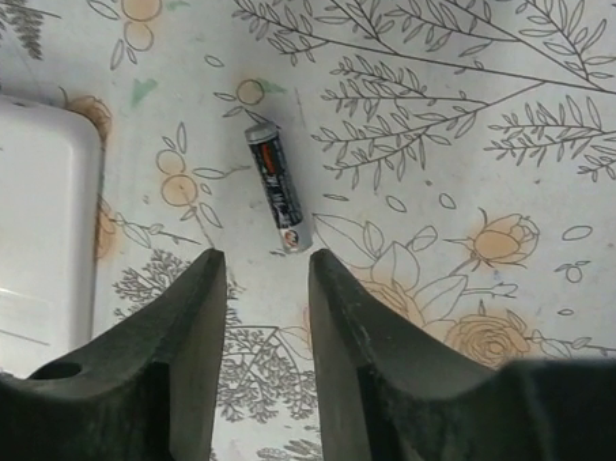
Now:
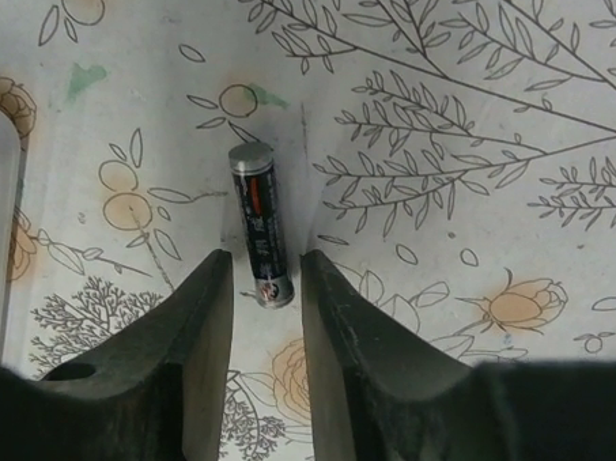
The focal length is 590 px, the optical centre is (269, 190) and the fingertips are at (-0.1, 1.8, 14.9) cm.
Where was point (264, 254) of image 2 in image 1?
[281, 206]
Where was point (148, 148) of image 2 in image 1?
[190, 137]
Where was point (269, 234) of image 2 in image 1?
[283, 189]
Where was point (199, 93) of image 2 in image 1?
[221, 90]
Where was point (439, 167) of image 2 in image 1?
[407, 126]
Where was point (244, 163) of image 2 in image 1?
[254, 133]
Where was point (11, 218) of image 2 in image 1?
[95, 205]
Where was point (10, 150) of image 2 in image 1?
[93, 143]
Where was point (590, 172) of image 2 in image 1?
[528, 115]
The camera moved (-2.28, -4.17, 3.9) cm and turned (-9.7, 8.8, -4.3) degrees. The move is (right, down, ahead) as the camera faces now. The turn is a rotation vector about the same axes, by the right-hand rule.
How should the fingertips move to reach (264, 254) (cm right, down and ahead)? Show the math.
Same point in image 1: (281, 206)
Lens distortion: small
Corrected for the turn = (281, 206) rotated by (9.7, -8.8, 4.3) degrees = (192, 103)
Disparity in y = 103 − 254 = -151 px
Pixels from centre = 103 − 190 = -87 px
Depth = (focal length × move down − pixels from centre × move ahead) ÷ disparity = (590 × (-4.17) − (-87) × 3.9) ÷ (-151) = (-2460.3 − (-339.3)) ÷ (-151) = -2121 ÷ (-151) = 14.0 cm
Right of the camera = (x − centre x) × depth ÷ focal length = (264 − 269) × 14.0 ÷ 590 = -0.1 cm
Down from the camera = (y − centre y) × depth ÷ focal length = (254 − 190) × 14.0 ÷ 590 = 1.5 cm
From the fingertips = (right, down, depth) − fingertips = (-0.1, 1.5, 14.0) − (-0.1, 1.8, 14.9) = (0.0, -0.3, -0.9) cm
Between the fingers? yes
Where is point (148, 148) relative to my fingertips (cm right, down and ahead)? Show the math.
Same point in image 1: (190, 137)
Lens distortion: small
Corrected for the turn = (190, 137) rotated by (9.7, -8.8, 4.3) degrees = (99, 20)
Disparity in y = 20 − 148 = -128 px
Pixels from centre = 20 − 190 = -170 px
Depth = (focal length × move down − pixels from centre × move ahead) ÷ disparity = (590 × (-4.17) − (-170) × 3.9) ÷ (-128) = (-2460.3 − (-663)) ÷ (-128) = -1797.3 ÷ (-128) = 14.0 cm
Right of the camera = (x − centre x) × depth ÷ focal length = (148 − 269) × 14.0 ÷ 590 = -2.9 cm
Down from the camera = (y − centre y) × depth ÷ focal length = (148 − 190) × 14.0 ÷ 590 = -1.0 cm
From the fingertips = (right, down, depth) − fingertips = (-2.9, -1.0, 14.0) − (-0.1, 1.8, 14.9) = (-2.8, -2.8, -0.9) cm
Between the fingers? no
